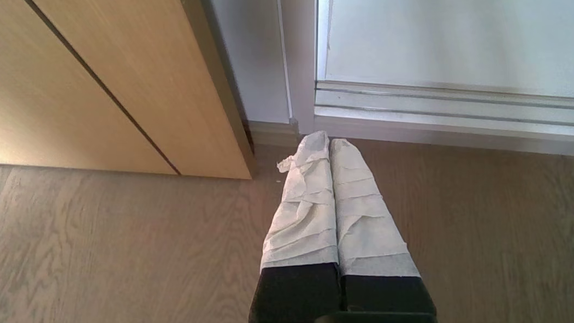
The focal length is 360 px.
please estimate depth for pixel 499,199
I need it in cm. 70.1
the depth at pixel 563,75 in cm? 72.9
How much distance separates the camera from pixel 490,132 in cm? 70.2
